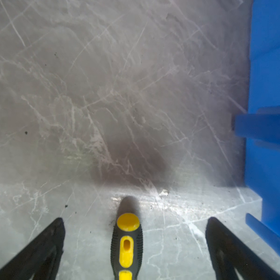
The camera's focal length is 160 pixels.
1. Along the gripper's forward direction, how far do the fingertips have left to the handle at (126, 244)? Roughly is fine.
1 centimetre
